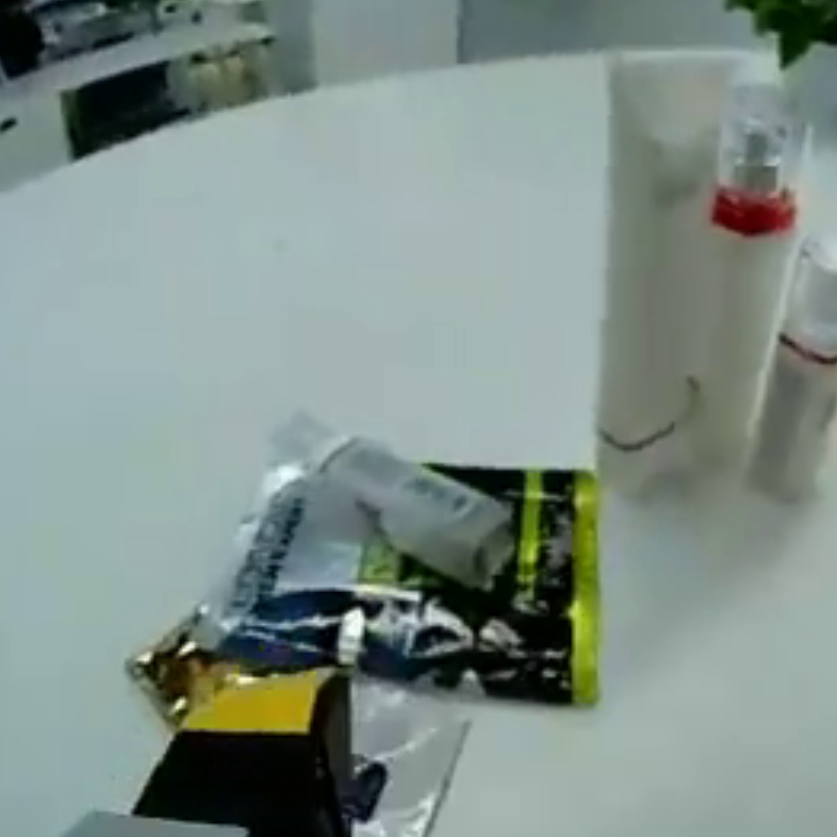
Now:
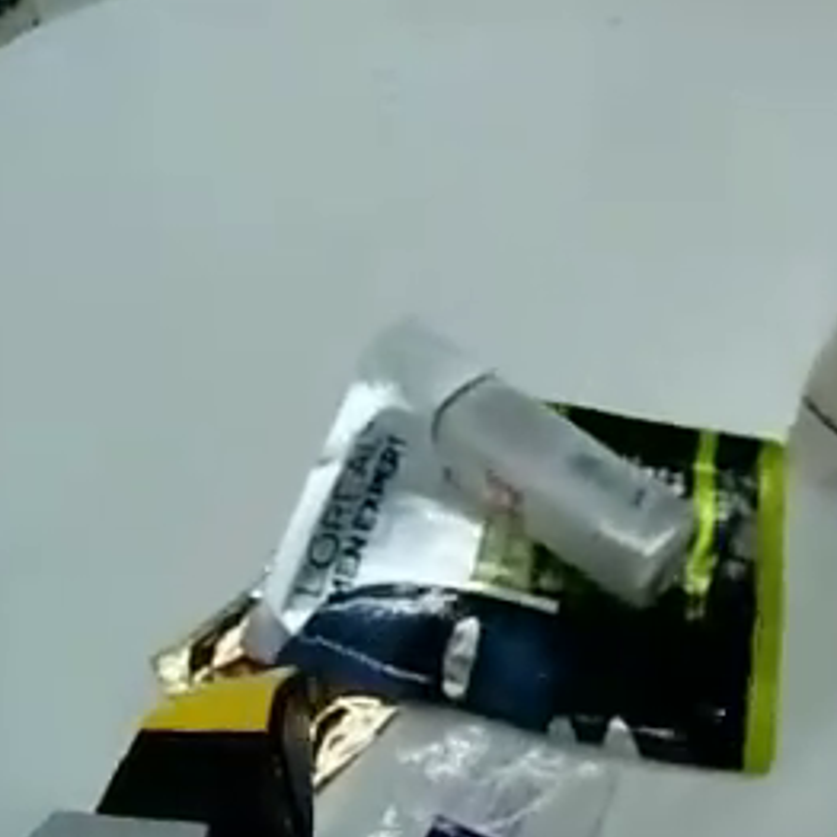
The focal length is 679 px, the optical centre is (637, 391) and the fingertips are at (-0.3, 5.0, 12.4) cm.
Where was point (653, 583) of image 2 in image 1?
[478, 564]
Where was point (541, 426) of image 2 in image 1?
[397, 465]
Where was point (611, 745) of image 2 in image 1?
[465, 690]
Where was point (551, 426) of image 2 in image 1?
[405, 465]
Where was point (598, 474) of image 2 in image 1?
[432, 489]
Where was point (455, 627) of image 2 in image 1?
[345, 617]
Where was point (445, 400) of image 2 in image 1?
[327, 459]
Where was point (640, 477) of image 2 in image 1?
[463, 489]
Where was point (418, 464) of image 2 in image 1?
[316, 513]
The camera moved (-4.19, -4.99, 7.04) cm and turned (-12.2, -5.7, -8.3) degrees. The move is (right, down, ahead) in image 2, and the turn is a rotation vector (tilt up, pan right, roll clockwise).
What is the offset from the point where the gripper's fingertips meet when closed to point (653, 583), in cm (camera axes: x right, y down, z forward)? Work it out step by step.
Match in image 1: (478, 564)
Lens distortion: small
Corrected for the turn = (478, 564) rotated by (12.2, 5.7, 8.3) degrees = (539, 396)
Disparity in y = 396 - 583 = -187 px
Pixels from centre = 396 - 391 = 5 px
Depth = (focal length * move down - pixels from centre * move ahead) / disparity = (679 * (-4.99) - 5 * 7.04) / (-187) = (-3388.21 - 35.2) / (-187) = -3423.41 / (-187) = 18.3 cm
Right of the camera = (x - centre x) * depth / focal length = (653 - 637) * 18.3 / 679 = 0.4 cm
Down from the camera = (y - centre y) * depth / focal length = (583 - 391) * 18.3 / 679 = 5.2 cm
Offset = (right, down, depth) - fingertips = (0.4, 5.2, 18.3) - (-0.3, 5.0, 12.4) = (0.7, 0.2, 5.9) cm
Is that point where the fingertips would close? no
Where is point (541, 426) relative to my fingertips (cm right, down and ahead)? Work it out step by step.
Match in image 1: (397, 465)
Lens distortion: small
Corrected for the turn = (397, 465) rotated by (12.2, 5.7, 8.3) degrees = (472, 290)
Disparity in y = 290 - 426 = -136 px
Pixels from centre = 290 - 391 = -101 px
Depth = (focal length * move down - pixels from centre * move ahead) / disparity = (679 * (-4.99) - (-101) * 7.04) / (-136) = (-3388.21 - (-711.04)) / (-136) = -2677.17 / (-136) = 19.7 cm
Right of the camera = (x - centre x) * depth / focal length = (541 - 637) * 19.7 / 679 = -2.8 cm
Down from the camera = (y - centre y) * depth / focal length = (426 - 391) * 19.7 / 679 = 1.0 cm
Offset = (right, down, depth) - fingertips = (-2.8, 1.0, 19.7) - (-0.3, 5.0, 12.4) = (-2.5, -4.0, 7.3) cm
Is that point where the fingertips would close? no
